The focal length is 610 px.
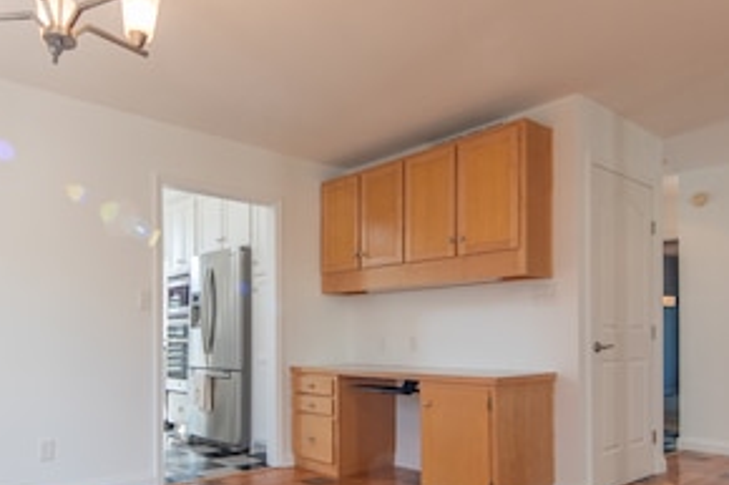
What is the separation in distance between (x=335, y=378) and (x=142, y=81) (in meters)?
2.29

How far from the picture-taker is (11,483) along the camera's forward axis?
3.17 m

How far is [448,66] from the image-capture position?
3530mm

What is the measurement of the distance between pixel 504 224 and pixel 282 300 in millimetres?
1827

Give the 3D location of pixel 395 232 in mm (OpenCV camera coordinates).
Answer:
(200, -27, 4427)

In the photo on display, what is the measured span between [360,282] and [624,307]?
185 cm

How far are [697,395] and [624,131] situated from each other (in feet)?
8.55

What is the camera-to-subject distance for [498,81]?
3735 mm

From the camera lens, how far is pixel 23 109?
11.7ft

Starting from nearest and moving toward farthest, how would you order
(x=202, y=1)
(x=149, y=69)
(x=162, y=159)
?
(x=202, y=1)
(x=149, y=69)
(x=162, y=159)

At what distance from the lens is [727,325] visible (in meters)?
5.39

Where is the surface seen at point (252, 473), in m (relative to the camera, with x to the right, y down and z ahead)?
(-0.85, 1.74, 4.26)

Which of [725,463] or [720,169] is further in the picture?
[720,169]

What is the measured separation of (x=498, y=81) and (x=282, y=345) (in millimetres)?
2420

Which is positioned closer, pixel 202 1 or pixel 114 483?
pixel 202 1

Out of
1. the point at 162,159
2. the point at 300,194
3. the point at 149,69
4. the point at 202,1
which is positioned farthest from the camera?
the point at 300,194

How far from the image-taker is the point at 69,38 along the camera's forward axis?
192 centimetres

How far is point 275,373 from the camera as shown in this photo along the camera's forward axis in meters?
4.61

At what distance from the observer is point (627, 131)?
4448 mm

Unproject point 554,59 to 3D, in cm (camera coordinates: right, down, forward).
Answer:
(98, -93, 349)

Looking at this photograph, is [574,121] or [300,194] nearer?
[574,121]

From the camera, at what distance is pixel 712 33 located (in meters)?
3.26

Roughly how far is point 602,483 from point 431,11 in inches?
117
